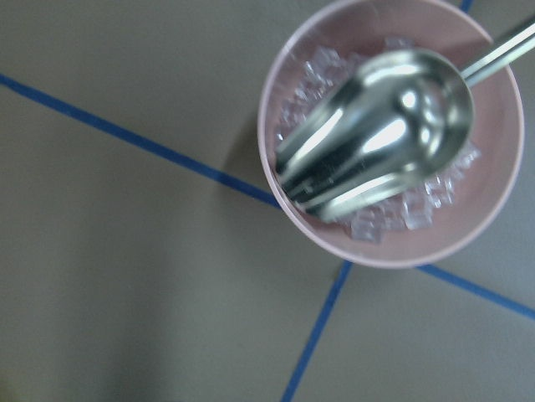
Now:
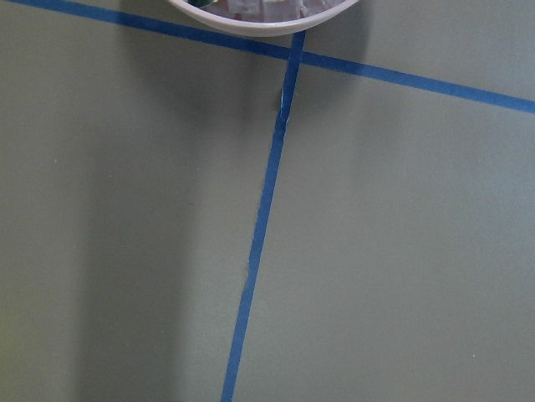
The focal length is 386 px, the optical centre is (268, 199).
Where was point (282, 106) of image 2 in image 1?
[338, 277]
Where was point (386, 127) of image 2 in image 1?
[418, 310]
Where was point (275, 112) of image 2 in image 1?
[332, 280]
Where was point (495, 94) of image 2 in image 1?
[507, 298]
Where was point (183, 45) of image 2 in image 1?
[269, 210]
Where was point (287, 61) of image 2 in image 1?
hidden
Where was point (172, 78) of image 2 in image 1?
[253, 235]
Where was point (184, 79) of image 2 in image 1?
[263, 237]
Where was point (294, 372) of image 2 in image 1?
out of view
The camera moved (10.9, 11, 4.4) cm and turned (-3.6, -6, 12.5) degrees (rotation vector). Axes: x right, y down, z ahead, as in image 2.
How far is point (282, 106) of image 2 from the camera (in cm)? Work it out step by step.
Same point in image 1: (338, 277)
Lens distortion: small
With the camera's turn undone = (338, 277) rotated by (3.6, 6, -12.5) degrees = (393, 232)
Parallax in y = 232 − 106 = 126 px
Pixels from centre = 232 − 199 = 33 px
Depth = (focal length × move down − pixels from centre × move ahead) / parallax = (386 × 11 − 33 × 4.4) / 126 = (4246 − 145.2) / 126 = 4100.8 / 126 = 32.5 cm
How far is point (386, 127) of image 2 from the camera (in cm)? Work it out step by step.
Same point in image 1: (418, 310)
Lens distortion: small
With the camera's turn undone = (418, 310) rotated by (3.6, 6, -12.5) degrees = (483, 249)
Parallax in y = 249 − 127 = 122 px
Pixels from centre = 249 − 199 = 50 px
Depth = (focal length × move down − pixels from centre × move ahead) / parallax = (386 × 11 − 50 × 4.4) / 122 = (4246 − 220) / 122 = 4026 / 122 = 33.0 cm
